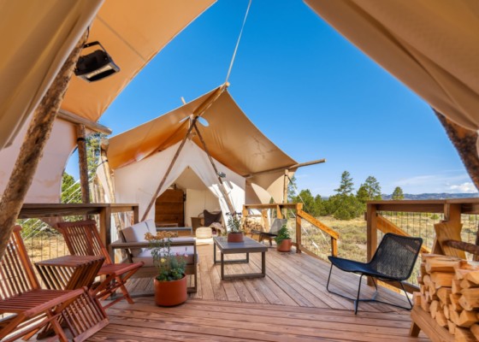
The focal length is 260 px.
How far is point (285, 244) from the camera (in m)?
4.934
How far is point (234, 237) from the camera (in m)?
3.756
